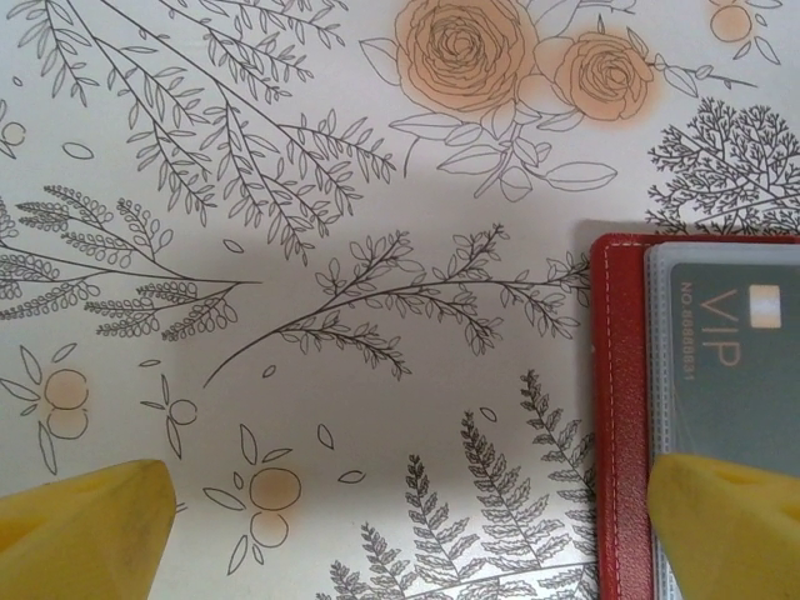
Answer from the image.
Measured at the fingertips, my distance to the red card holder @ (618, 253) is 7.9 centimetres.
